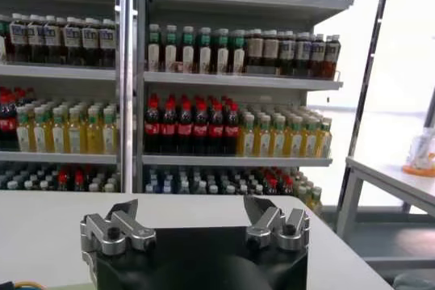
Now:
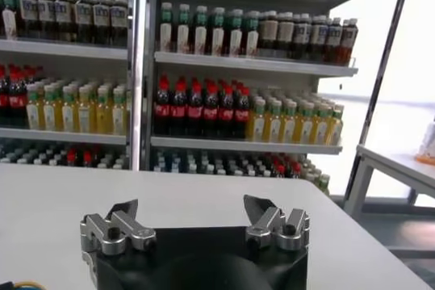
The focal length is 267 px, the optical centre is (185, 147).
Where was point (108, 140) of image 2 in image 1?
[99, 159]
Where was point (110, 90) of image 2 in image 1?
[100, 110]
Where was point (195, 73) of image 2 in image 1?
[184, 91]
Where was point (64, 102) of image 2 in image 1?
[54, 123]
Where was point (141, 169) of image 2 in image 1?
[133, 187]
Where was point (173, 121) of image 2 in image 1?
[163, 139]
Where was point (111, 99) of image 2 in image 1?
[102, 119]
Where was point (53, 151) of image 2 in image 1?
[45, 172]
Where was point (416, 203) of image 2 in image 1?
[410, 212]
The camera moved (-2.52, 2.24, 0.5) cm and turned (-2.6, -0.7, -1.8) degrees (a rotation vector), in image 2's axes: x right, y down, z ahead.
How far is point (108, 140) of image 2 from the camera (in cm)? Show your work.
Match in image 1: (99, 159)
Lens distortion: small
Without the rotation = (99, 159) rotated by (2.6, 0.7, 1.8) degrees = (103, 144)
Disparity in x = 103 - 108 = -5 px, too small to triangulate
Estimated depth: about 115.9 cm
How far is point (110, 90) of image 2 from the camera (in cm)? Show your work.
Match in image 1: (100, 110)
Lens distortion: small
Without the rotation = (100, 110) rotated by (2.6, 0.7, 1.8) degrees = (104, 95)
Disparity in x = 104 - 110 = -6 px, too small to triangulate
Estimated depth: about 116.5 cm
